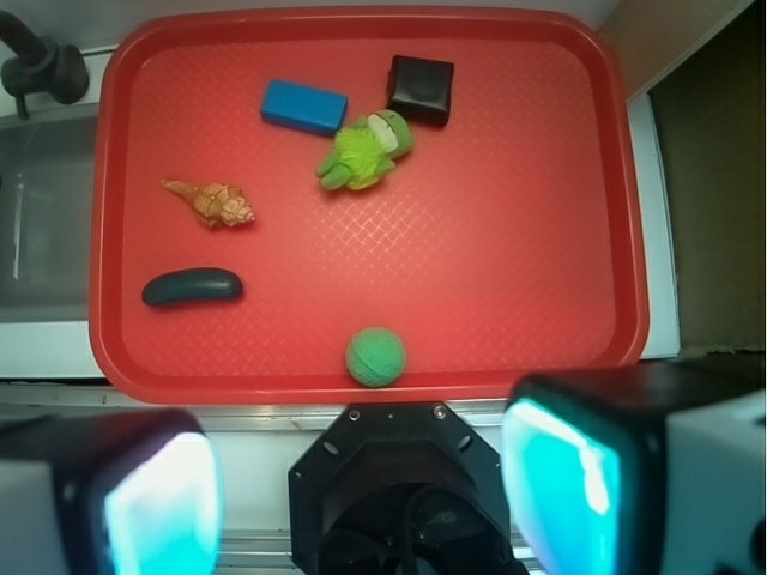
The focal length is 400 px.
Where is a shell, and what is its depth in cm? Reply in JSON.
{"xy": [212, 201], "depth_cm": 27.3}
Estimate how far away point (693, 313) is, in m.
0.291
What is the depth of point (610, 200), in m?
0.303
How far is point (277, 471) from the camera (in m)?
0.286
